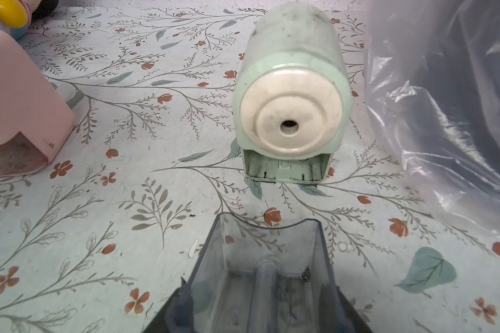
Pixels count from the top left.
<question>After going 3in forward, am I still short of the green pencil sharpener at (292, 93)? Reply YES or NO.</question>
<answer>NO.</answer>
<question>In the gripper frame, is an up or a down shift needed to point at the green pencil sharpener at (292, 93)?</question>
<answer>Up.</answer>
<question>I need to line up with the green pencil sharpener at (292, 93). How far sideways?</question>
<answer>1.4cm to the right.</answer>
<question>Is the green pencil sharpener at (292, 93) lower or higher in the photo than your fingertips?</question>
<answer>Higher.</answer>
